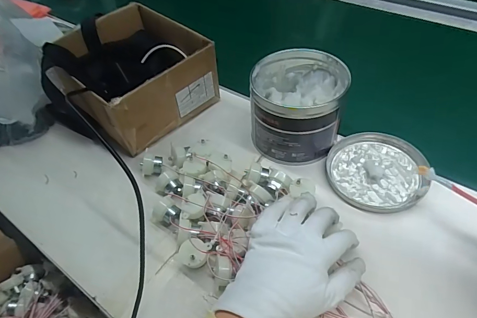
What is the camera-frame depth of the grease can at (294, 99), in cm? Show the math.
Edge pixels: (300, 48), (300, 164)
Physical span across the view ~ 16.6 cm
Apparent span = 164 - 48 = 116 px
Focal length ~ 330 px
Depth = focal length * physical span / apparent span = 330 * 16.6 / 116 = 47.2 cm
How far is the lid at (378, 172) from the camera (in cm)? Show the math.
Edge pixels: (325, 165), (429, 165)
Physical span across the view ~ 14.3 cm
Apparent span = 429 - 325 = 104 px
Depth = focal length * physical span / apparent span = 330 * 14.3 / 104 = 45.4 cm
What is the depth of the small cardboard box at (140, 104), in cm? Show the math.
Edge pixels: (76, 107), (192, 30)
Physical span across the view ~ 23.0 cm
Apparent span = sqrt((192 - 76)**2 + (107 - 30)**2) = 139 px
Depth = focal length * physical span / apparent span = 330 * 23.0 / 139 = 54.6 cm
